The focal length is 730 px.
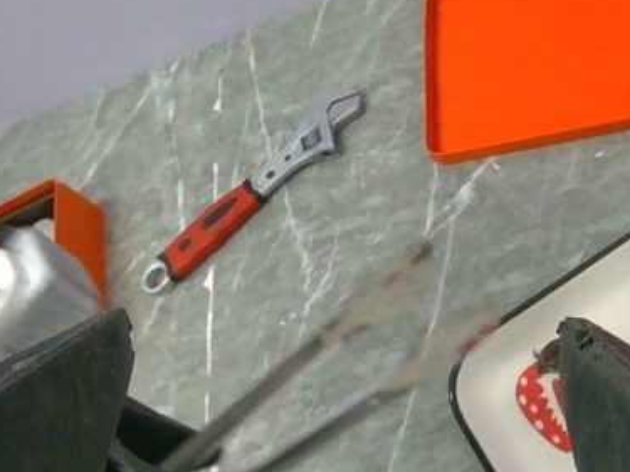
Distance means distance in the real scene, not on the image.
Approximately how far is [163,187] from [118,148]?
0.310ft

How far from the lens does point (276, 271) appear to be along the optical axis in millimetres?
610

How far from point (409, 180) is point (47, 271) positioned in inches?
15.21

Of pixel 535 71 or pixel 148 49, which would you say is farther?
pixel 148 49

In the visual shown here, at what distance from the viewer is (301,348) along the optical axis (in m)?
0.521

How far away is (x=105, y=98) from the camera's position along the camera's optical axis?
0.832m

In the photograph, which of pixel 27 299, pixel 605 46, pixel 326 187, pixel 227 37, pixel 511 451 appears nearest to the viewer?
pixel 27 299

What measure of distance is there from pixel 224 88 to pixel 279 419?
0.353 metres

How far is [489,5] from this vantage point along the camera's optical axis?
62.8cm

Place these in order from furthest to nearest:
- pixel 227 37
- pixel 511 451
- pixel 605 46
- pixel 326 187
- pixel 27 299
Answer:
pixel 227 37, pixel 326 187, pixel 605 46, pixel 511 451, pixel 27 299

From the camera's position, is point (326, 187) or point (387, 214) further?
point (326, 187)

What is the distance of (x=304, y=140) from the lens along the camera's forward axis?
64.6 centimetres

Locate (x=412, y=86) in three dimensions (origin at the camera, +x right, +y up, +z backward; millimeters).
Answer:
(85, 130, -630)

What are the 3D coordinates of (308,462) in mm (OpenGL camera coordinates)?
(-4, -162, -523)

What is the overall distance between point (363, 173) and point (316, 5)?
22.0cm

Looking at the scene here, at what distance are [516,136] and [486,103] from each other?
4.6cm

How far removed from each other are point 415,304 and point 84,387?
16.64 inches

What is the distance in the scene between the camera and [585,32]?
1.868ft

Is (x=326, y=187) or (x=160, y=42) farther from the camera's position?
(x=160, y=42)

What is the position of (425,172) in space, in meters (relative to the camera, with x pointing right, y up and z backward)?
(0.090, 0.052, -0.584)

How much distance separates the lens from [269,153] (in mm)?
674

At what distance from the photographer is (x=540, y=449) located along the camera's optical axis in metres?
0.446

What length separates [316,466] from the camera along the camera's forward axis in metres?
0.516
